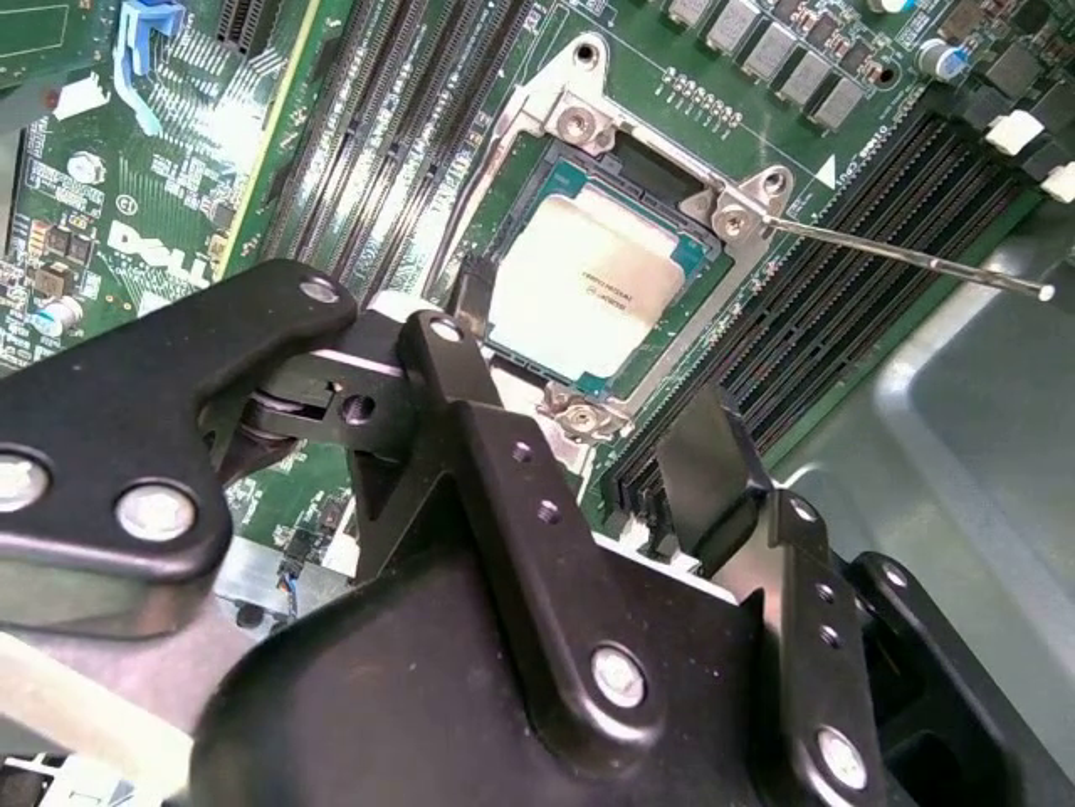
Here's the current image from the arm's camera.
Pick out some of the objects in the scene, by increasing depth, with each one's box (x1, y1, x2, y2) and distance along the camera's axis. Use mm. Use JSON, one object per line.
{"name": "blue plastic clip", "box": [113, 0, 185, 136], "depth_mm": 137}
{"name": "black memory slot", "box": [333, 0, 485, 308], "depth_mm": 144}
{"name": "black memory slot", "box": [296, 0, 428, 262], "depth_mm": 144}
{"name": "black memory slot", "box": [373, 0, 536, 279], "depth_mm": 145}
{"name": "black memory slot", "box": [264, 0, 401, 257], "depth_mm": 150}
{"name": "green motherboard", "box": [0, 0, 1075, 562], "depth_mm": 159}
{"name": "black memory slot", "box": [601, 106, 1021, 531], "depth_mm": 162}

